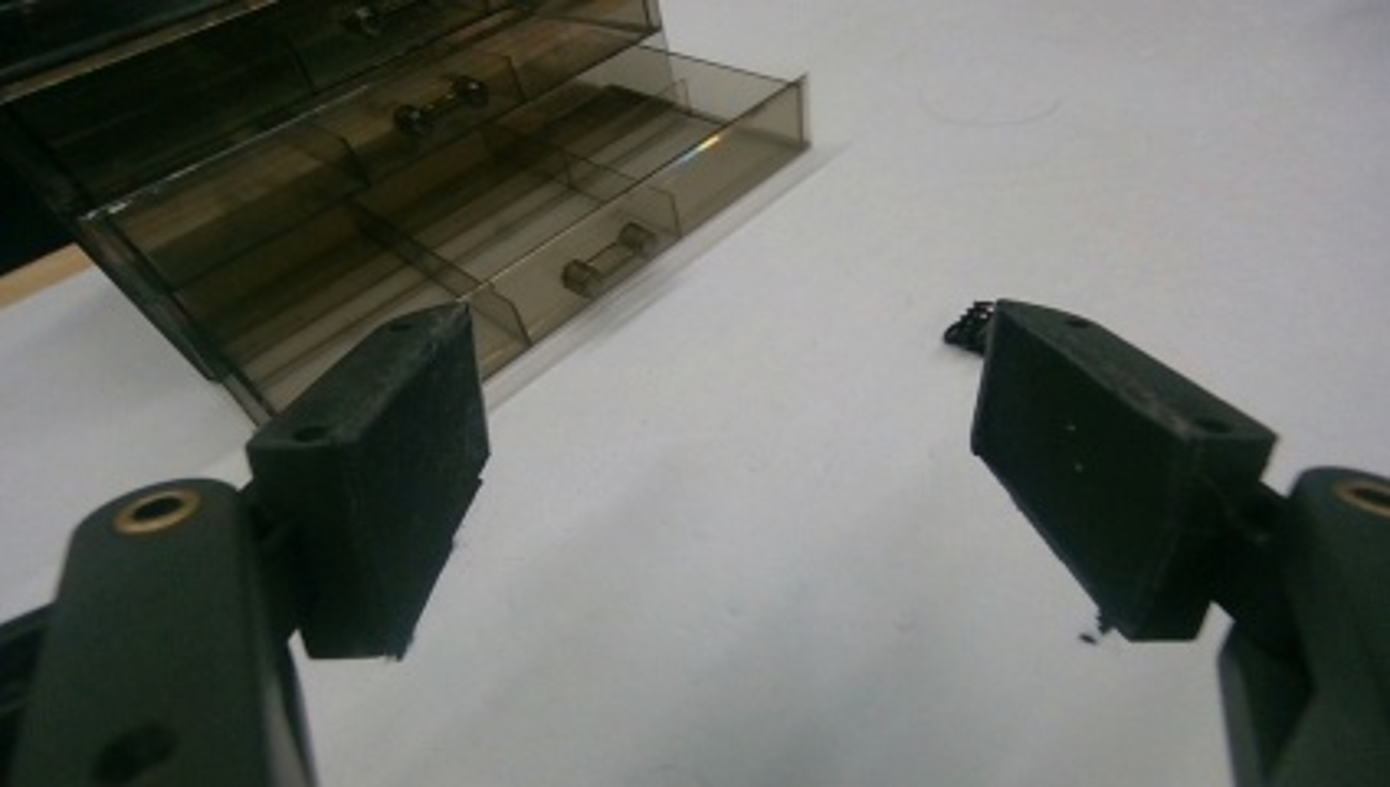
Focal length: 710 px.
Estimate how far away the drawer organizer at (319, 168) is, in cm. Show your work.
True span ≈ 24.4 cm
Opposite edges: (78, 241), (802, 96)
Span in the image = √((802 - 78)² + (241 - 96)²) = 738 px
Depth = focal length · true span / span in the image = 710 · 24.4 / 738 = 23.5 cm
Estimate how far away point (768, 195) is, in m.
0.277
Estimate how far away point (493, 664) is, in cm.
15.9
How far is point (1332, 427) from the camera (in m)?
0.166
